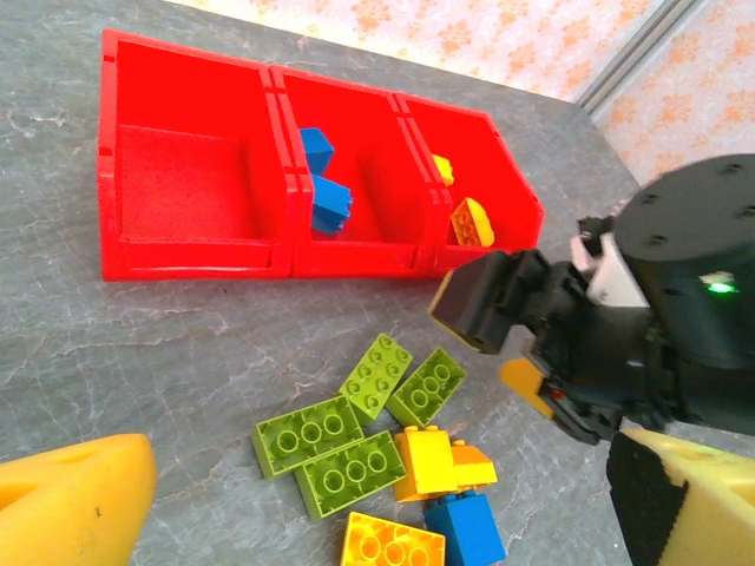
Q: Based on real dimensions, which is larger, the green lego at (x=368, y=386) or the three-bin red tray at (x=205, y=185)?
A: The three-bin red tray
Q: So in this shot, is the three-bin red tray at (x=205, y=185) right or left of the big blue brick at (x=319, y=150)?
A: Left
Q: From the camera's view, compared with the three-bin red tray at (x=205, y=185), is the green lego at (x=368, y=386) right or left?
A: Right
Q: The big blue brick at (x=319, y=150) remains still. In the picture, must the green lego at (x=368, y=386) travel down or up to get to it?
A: Up
